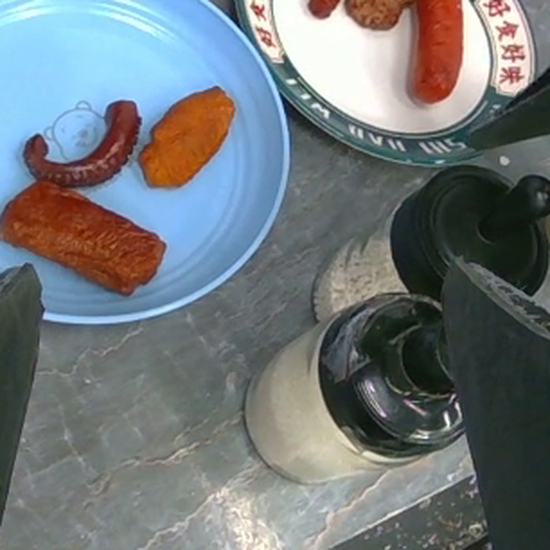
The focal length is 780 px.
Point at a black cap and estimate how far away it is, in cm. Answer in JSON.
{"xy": [461, 202], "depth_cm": 31.2}
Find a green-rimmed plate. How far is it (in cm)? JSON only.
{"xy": [338, 65], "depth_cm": 46.0}
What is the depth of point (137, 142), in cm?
39.8
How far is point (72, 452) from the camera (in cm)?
33.4
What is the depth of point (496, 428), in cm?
11.7
